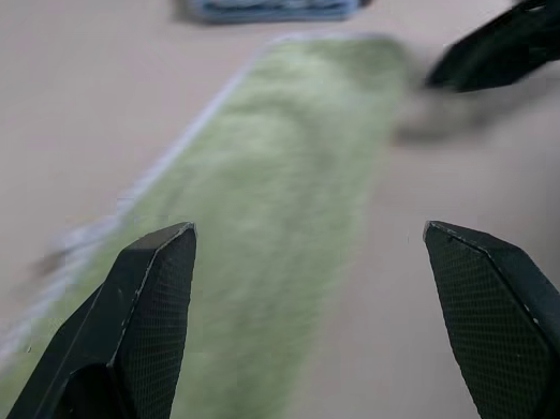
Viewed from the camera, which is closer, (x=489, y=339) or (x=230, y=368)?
(x=489, y=339)

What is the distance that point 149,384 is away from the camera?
6.8cm

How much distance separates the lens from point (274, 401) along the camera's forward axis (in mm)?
150

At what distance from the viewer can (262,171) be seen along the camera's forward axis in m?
0.23

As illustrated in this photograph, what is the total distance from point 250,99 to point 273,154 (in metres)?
0.06

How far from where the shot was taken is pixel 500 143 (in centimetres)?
24.4

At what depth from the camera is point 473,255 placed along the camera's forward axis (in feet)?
0.26

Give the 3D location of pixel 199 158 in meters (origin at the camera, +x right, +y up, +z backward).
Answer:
(-0.046, 0.029, -0.239)

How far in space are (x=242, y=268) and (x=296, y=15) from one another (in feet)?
0.84

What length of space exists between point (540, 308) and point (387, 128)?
203 millimetres

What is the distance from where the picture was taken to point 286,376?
0.16 m

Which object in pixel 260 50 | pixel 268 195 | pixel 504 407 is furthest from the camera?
pixel 260 50

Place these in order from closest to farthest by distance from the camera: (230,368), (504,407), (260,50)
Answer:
(504,407), (230,368), (260,50)

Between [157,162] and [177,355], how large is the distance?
17.3 cm

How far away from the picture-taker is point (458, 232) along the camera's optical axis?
0.09 m

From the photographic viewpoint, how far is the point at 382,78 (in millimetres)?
291

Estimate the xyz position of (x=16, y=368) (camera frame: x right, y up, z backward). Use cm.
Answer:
(-10.0, -6.0, -15.8)

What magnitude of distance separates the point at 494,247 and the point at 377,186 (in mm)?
145

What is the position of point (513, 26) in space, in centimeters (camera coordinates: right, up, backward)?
(12.8, 10.1, -22.9)

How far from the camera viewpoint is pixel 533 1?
22.8 cm

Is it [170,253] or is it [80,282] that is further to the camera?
[80,282]

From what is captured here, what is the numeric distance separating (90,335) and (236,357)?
0.11m

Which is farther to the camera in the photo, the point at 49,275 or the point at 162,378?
the point at 49,275
